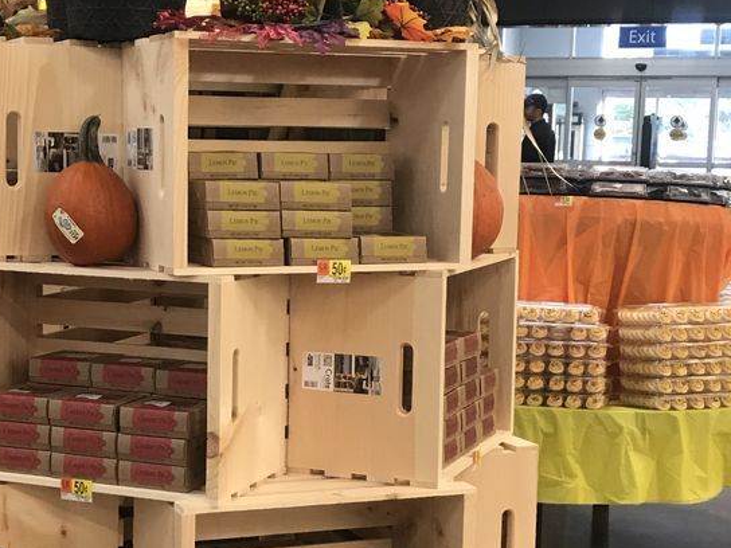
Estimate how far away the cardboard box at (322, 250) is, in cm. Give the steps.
Opposite edges: (286, 252), (359, 251)
Physical span ≈ 13.4 cm
Apparent span = √((359 - 286)² + (252 - 251)²) = 73 px
Focal length ≈ 1370 px
Distance = focal length · physical span / apparent span = 1370 · 13.4 / 73 = 251.5 cm
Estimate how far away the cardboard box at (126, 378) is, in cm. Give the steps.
Opposite edges: (90, 374), (155, 377)
Physical span ≈ 12.9 cm
Apparent span = √((155 - 90)² + (377 - 374)²) = 65 px
Distance = focal length · physical span / apparent span = 1370 · 12.9 / 65 = 271.9 cm
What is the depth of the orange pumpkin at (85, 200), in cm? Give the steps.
Opposite edges: (79, 129), (133, 252)
Physical span ≈ 24.6 cm
Apparent span = √((133 - 79)² + (252 - 129)²) = 134 px
Distance = focal length · physical span / apparent span = 1370 · 24.6 / 134 = 251.5 cm
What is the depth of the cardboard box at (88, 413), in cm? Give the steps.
Opposite edges: (47, 407), (118, 414)
Physical span ≈ 13.6 cm
Apparent span = √((118 - 47)² + (414 - 407)²) = 71 px
Distance = focal length · physical span / apparent span = 1370 · 13.6 / 71 = 262.4 cm
